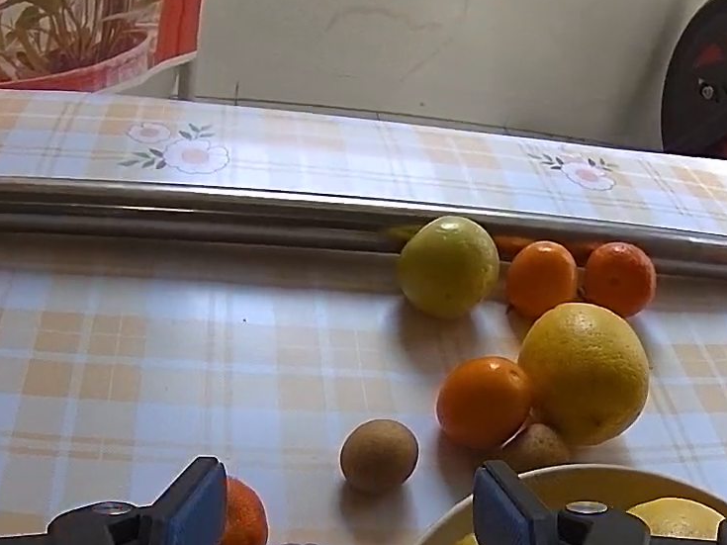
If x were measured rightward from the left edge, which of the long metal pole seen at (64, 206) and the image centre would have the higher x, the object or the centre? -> the centre
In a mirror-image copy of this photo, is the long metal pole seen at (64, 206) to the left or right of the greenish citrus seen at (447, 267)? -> right
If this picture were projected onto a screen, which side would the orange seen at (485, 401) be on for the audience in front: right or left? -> right
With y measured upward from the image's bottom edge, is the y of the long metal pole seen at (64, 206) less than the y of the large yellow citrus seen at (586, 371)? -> no
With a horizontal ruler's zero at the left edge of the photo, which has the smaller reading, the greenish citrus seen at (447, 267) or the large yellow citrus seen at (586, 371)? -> the greenish citrus
